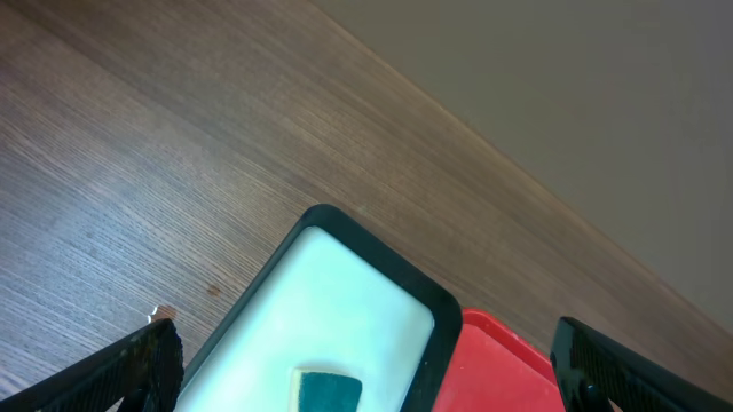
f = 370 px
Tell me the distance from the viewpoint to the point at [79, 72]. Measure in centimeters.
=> 34.1 centimeters.
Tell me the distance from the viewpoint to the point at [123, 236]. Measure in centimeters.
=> 30.3 centimeters.
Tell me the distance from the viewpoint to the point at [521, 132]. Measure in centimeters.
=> 51.6 centimeters.
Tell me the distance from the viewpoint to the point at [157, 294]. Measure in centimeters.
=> 29.7 centimeters.
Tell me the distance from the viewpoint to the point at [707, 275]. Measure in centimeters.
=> 55.6 centimeters.
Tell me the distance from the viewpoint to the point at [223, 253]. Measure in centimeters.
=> 33.1 centimeters.
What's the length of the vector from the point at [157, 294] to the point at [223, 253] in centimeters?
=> 6.1 centimeters.
